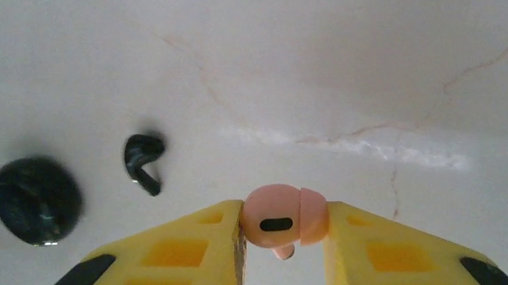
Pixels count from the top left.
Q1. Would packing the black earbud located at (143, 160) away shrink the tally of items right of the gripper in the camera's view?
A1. no

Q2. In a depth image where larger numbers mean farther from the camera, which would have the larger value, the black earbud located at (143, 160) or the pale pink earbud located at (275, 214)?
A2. the black earbud

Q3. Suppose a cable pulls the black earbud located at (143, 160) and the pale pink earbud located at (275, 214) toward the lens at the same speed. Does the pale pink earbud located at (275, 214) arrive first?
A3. yes

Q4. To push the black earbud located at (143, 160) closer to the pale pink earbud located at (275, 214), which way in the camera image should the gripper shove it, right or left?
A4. right

